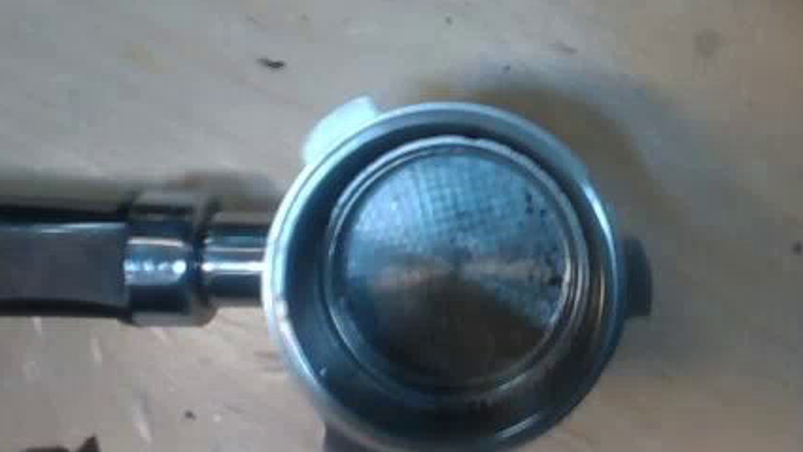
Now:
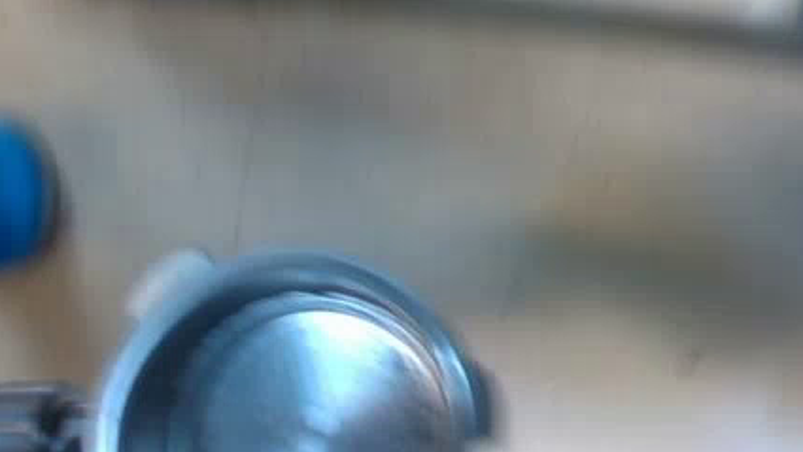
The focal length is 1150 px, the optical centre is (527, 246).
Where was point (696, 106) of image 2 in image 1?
out of view
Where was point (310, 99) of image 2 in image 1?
out of view
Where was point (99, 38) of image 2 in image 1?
out of view
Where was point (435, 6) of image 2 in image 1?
out of view
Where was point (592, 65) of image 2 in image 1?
out of view
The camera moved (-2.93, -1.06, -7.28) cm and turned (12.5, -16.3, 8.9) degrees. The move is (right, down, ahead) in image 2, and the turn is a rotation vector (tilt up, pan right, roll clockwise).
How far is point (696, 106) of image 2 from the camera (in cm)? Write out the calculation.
Match in image 1: out of view, so can't triangulate
Depth: about 30.4 cm
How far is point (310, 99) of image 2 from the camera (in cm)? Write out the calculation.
Match in image 1: out of view, so can't triangulate
Depth: about 34.7 cm
